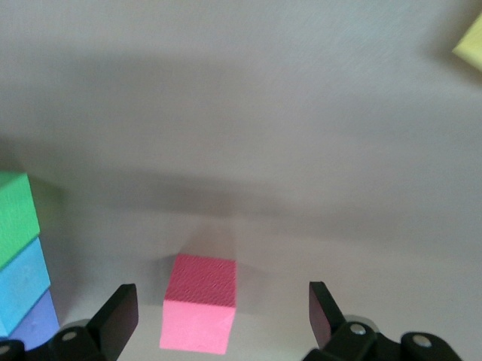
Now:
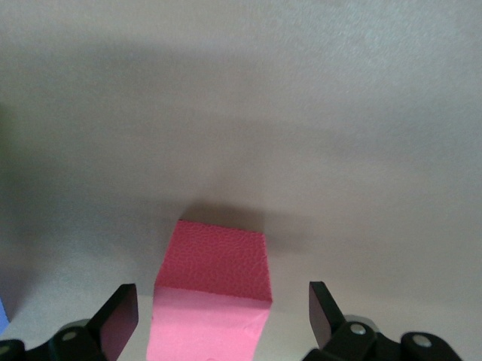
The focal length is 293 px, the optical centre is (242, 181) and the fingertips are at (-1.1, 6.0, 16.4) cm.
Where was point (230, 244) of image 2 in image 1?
[212, 270]
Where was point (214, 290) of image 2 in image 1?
[200, 301]
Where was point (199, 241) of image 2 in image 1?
[192, 268]
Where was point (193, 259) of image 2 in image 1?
[188, 281]
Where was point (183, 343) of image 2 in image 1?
[182, 335]
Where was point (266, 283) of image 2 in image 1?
[234, 296]
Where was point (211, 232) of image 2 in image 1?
[200, 261]
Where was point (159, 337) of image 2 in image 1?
[167, 332]
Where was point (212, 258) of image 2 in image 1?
[200, 280]
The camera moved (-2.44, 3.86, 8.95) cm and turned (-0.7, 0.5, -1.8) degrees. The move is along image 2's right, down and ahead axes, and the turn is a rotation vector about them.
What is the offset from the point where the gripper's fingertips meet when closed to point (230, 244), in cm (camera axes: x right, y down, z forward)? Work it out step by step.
In image 1: (212, 270)
Lens distortion: small
Corrected for the turn = (212, 270) rotated by (0.7, -0.5, 1.8) degrees = (207, 265)
Disparity in x = 207 − 230 = -23 px
Pixels from centre = 207 − 242 = -35 px
Depth = (focal length × move right − pixels from centre × move ahead) / disparity = (293 × (-2.44) − (-35) × 8.95) / (-23) = (-714.92 − (-313.25)) / (-23) = -401.67 / (-23) = 17.5 cm
Right of the camera = (x − centre x) × depth / focal length = (230 − 242) × 17.5 / 293 = -0.7 cm
Down from the camera = (y − centre y) × depth / focal length = (244 − 181) × 17.5 / 293 = 3.8 cm
From the fingertips = (right, down, depth) − fingertips = (-0.7, 3.8, 17.5) − (-1.1, 6.0, 16.4) = (0.4, -2.2, 1.1) cm
Between the fingers? no
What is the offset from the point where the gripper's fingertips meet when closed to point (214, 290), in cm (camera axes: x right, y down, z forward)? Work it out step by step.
In image 1: (200, 301)
Lens distortion: small
Corrected for the turn = (200, 301) rotated by (0.7, -0.5, 1.8) degrees = (194, 296)
Disparity in x = 194 − 214 = -20 px
Pixels from centre = 194 − 242 = -48 px
Depth = (focal length × move right − pixels from centre × move ahead) / disparity = (293 × (-2.44) − (-48) × 8.95) / (-20) = (-714.92 − (-429.6)) / (-20) = -285.32 / (-20) = 14.3 cm
Right of the camera = (x − centre x) × depth / focal length = (214 − 242) × 14.3 / 293 = -1.4 cm
Down from the camera = (y − centre y) × depth / focal length = (290 − 181) × 14.3 / 293 = 5.3 cm
From the fingertips = (right, down, depth) − fingertips = (-1.4, 5.3, 14.3) − (-1.1, 6.0, 16.4) = (-0.3, -0.7, -2.1) cm
Between the fingers? yes
